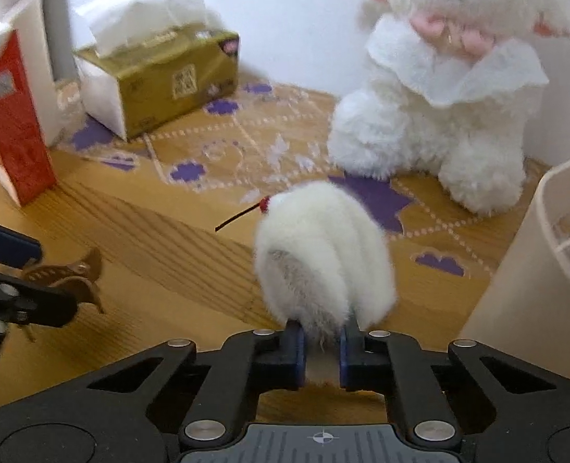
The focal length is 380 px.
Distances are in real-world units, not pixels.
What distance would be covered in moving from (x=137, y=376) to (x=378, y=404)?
129 millimetres

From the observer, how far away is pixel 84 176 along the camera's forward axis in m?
0.28

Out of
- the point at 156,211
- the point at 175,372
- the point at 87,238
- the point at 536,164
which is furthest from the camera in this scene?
the point at 536,164

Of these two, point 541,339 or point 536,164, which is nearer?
point 541,339

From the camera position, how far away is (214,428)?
59 millimetres

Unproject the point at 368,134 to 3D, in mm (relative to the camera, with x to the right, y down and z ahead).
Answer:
(58, -68, 262)

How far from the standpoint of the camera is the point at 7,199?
254mm

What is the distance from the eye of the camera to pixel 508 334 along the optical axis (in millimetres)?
98

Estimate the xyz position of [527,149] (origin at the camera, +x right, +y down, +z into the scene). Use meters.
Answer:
(0.250, -0.086, 0.340)

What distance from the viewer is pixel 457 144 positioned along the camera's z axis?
252 millimetres

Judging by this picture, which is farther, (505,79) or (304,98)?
(304,98)

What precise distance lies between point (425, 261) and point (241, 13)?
12.53 inches

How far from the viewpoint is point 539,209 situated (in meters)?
0.09

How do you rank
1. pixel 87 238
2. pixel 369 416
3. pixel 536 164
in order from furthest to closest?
pixel 536 164
pixel 87 238
pixel 369 416

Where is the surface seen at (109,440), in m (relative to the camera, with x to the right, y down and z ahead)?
(-0.029, 0.034, 0.052)

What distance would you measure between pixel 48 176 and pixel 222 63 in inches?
7.45

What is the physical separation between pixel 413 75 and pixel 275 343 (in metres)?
0.20

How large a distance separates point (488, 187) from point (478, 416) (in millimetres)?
218

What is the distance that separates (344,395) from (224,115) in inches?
10.59

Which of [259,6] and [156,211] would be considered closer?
[156,211]

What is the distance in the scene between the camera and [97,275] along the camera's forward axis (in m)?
0.18

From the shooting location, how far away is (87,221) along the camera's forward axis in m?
0.24

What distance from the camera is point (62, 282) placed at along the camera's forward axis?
16.3cm
